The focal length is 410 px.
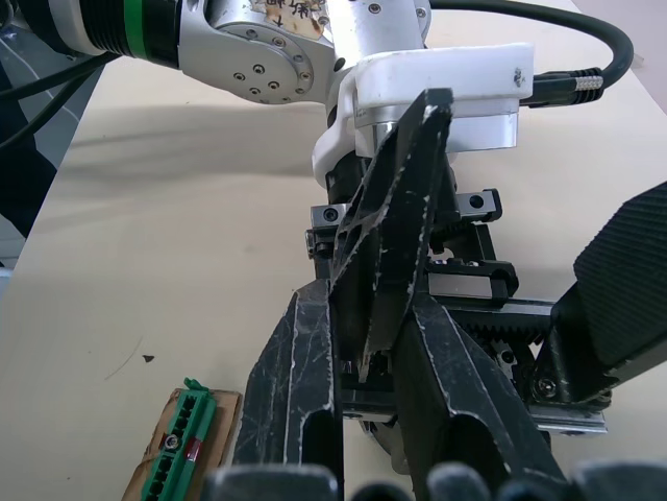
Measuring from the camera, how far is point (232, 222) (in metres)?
0.217

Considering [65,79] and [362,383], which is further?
[65,79]

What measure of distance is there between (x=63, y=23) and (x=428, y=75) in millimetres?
177

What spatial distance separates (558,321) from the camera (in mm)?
112

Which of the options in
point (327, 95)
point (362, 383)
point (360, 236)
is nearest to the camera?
point (360, 236)

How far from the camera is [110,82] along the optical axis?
0.283 metres

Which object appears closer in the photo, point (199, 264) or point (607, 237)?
point (607, 237)

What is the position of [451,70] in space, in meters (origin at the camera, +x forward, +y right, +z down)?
(0.099, 0.029, -0.043)

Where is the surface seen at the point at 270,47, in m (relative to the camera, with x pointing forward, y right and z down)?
(0.186, -0.029, -0.092)

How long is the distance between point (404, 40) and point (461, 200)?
0.074 meters

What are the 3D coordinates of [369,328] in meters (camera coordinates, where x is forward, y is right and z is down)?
(0.079, 0.007, 0.015)

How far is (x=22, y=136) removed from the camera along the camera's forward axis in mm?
245

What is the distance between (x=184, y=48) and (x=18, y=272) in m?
0.135

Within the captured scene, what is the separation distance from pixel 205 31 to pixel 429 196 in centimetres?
16.2

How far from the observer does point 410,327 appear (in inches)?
3.01

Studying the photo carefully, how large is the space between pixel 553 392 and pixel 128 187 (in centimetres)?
22.5

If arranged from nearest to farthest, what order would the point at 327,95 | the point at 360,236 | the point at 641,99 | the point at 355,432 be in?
1. the point at 360,236
2. the point at 355,432
3. the point at 327,95
4. the point at 641,99

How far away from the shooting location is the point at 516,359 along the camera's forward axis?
120mm

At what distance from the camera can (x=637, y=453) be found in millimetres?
157

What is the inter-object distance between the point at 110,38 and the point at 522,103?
0.599 feet

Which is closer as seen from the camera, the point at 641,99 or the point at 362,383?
the point at 362,383

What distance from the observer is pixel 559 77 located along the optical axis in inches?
4.54

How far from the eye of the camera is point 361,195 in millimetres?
80
